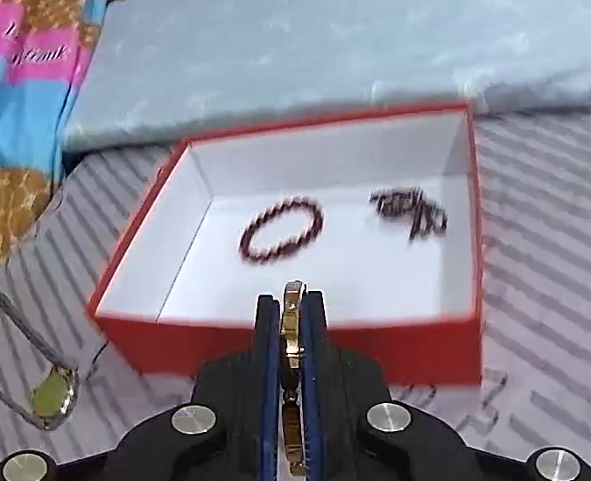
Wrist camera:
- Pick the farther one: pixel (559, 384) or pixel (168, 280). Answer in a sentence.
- Pixel (168, 280) is deeper.
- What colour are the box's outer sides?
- Red
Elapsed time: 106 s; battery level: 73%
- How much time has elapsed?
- The elapsed time is 106 seconds.
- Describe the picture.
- A black gripper holds a gold-coloured item in front of an open box with a beaded loop and another dark item inside, set on striped fabric.
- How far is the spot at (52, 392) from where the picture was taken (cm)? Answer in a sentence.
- It's 35.7 centimeters away.
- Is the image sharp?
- No, it's somewhat blurry
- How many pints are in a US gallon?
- 8 pints
